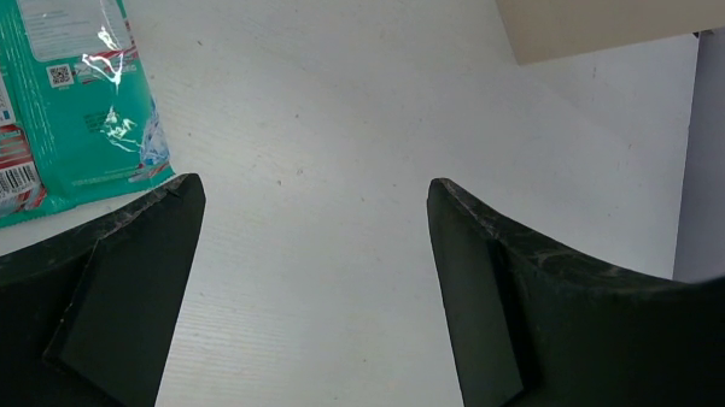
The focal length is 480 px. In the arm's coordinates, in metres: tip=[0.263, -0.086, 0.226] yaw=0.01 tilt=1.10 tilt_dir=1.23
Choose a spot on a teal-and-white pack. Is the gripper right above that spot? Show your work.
Teal-and-white pack: pixel (51, 70)
Spot straight below the gripper: (152, 186)
Gap right in the picture ≈ -0.066 m
Gap up in the picture ≈ 0.067 m
Picture right, in the arm's axes = (cos(yaw), sin(yaw)) = (cos(0.01), sin(0.01)) = (1.000, 0.010)
Picture up, in the arm's axes = (-sin(yaw), cos(yaw)) = (-0.010, 1.000)
Move = gap right × picture right + gap up × picture up = -0.066 × (1.000, 0.010) + 0.067 × (-0.010, 1.000) = (-0.067, 0.066) m
Goal = tip + move = (0.263, -0.086) + (-0.067, 0.066) = (0.196, -0.020) m
Length of the move = √((-0.067)² + 0.066²) = 0.094 m
Lined up (within 0.02 m)? 0.094 ≥ 0.02, so no
